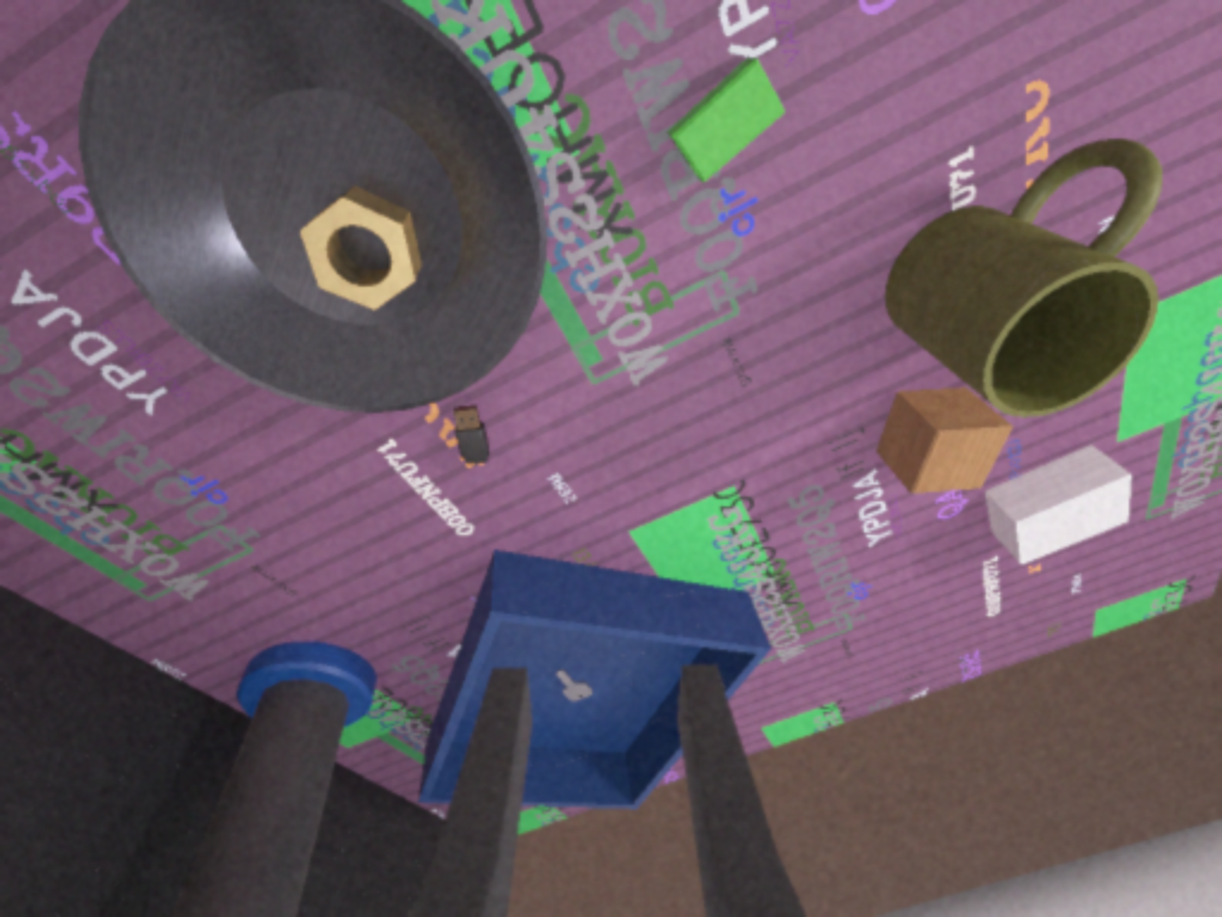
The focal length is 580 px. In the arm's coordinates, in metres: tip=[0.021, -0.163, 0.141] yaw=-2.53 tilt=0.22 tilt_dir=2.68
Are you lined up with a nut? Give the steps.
Nut: pixel (342, 266)
Where the gripper would land: (551, 262)
Gap right in the image ~ -0.088 m
Gap up in the image ~ 0.007 m
Image right, in the arm's axes = (cos(yaw), sin(yaw)) = (cos(-2.53), sin(-2.53)) = (-0.819, -0.574)
Image up, in the arm's axes = (-sin(yaw), cos(yaw)) = (0.574, -0.819)
Move = gap right * image right + gap up * image up = -0.088 * (-0.819, -0.574) + 0.007 * (0.574, -0.819) = (0.076, 0.045) m
New position = tip + move = (0.021, -0.163) + (0.076, 0.045) = (0.097, -0.118) m
Length of the move = sqrt(0.076**2 + 0.045**2) = 0.088 m
Lined up (within 0.02 m)? 0.088 >= 0.02, so no
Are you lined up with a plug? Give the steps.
Plug: pixel (471, 435)
Where the gripper would land: (551, 262)
Gap right in the image ~ -0.048 m
Gap up in the image ~ -0.088 m
Image right, in the arm's axes = (cos(yaw), sin(yaw)) = (cos(-2.53), sin(-2.53)) = (-0.819, -0.574)
Image up, in the arm's axes = (-sin(yaw), cos(yaw)) = (0.574, -0.819)
Move = gap right * image right + gap up * image up = -0.048 * (-0.819, -0.574) + (-0.088) * (0.574, -0.819) = (-0.011, 0.100) m
New position = tip + move = (0.021, -0.163) + (-0.011, 0.100) = (0.010, -0.063) m
Length of the move = sqrt((-0.011)**2 + 0.100**2) = 0.101 m
Lined up (within 0.02 m)? 0.101 >= 0.02, so no
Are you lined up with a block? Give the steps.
Block: pixel (726, 120)
Where the gripper would land: (551, 262)
Gap right in the image ~ 0.072 m
Gap up in the image ~ 0.057 m
Image right, in the arm's axes = (cos(yaw), sin(yaw)) = (cos(-2.53), sin(-2.53)) = (-0.819, -0.574)
Image up, in the arm's axes = (-sin(yaw), cos(yaw)) = (0.574, -0.819)
Move = gap right * image right + gap up * image up = 0.072 * (-0.819, -0.574) + 0.057 * (0.574, -0.819) = (-0.026, -0.088) m
New position = tip + move = (0.021, -0.163) + (-0.026, -0.088) = (-0.005, -0.251) m
Length of the move = sqrt((-0.026)**2 + (-0.088)**2) = 0.092 m
Lined up (within 0.02 m)? 0.092 >= 0.02, so no
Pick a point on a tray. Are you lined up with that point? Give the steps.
Tray: pixel (621, 674)
Where the gripper would land: (551, 262)
Gap right in the image ~ 0.037 m
Gap up in the image ~ -0.337 m
Image right, in the arm's axes = (cos(yaw), sin(yaw)) = (cos(-2.53), sin(-2.53)) = (-0.819, -0.574)
Image up, in the arm's axes = (-sin(yaw), cos(yaw)) = (0.574, -0.819)
Move = gap right * image right + gap up * image up = 0.037 * (-0.819, -0.574) + (-0.337) * (0.574, -0.819) = (-0.224, 0.255) m
New position = tip + move = (0.021, -0.163) + (-0.224, 0.255) = (-0.203, 0.092) m
Length of the move = sqrt((-0.224)**2 + 0.255**2) = 0.339 m
Lined up (within 0.02 m)? 0.339 >= 0.02, so no
